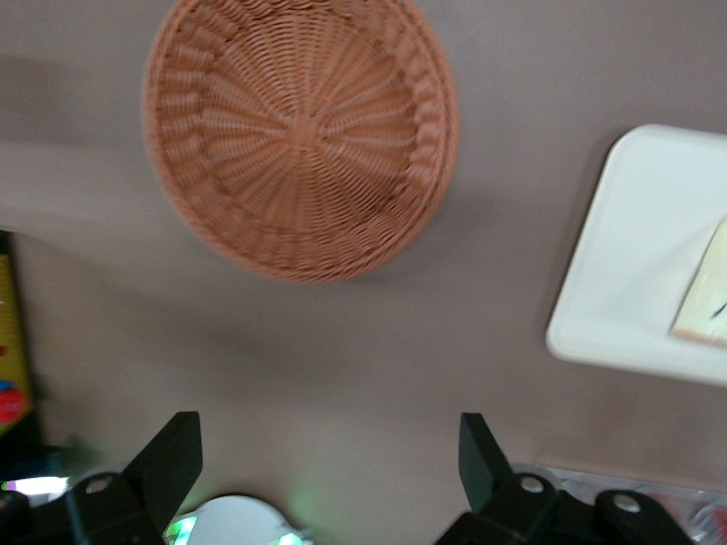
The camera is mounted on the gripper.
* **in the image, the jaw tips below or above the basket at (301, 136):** Below
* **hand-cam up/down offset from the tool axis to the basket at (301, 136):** Up 15 centimetres
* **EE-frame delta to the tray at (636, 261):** Right 31 centimetres / up 2 centimetres / forward 32 centimetres
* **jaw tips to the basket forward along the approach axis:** 31 centimetres
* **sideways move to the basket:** Left 5 centimetres
